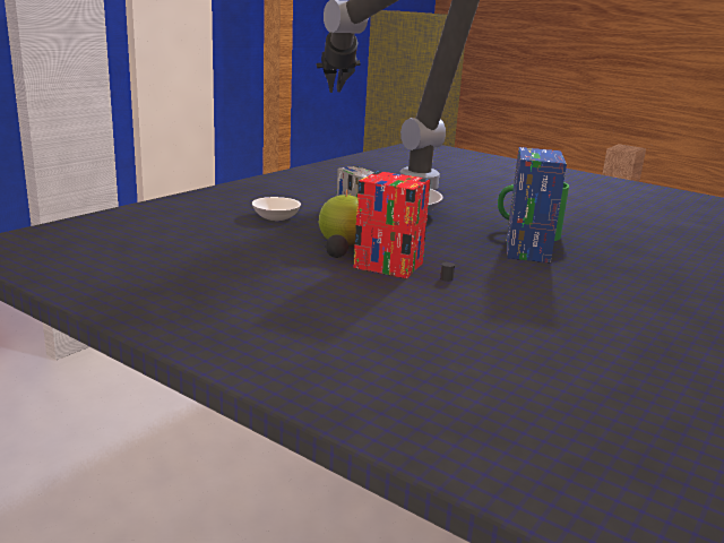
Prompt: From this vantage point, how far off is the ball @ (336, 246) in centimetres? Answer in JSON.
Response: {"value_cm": 100.2}

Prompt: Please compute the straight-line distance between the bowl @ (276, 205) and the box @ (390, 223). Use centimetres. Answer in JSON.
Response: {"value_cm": 33.0}

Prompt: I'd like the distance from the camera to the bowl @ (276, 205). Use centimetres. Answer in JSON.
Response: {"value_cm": 121.1}

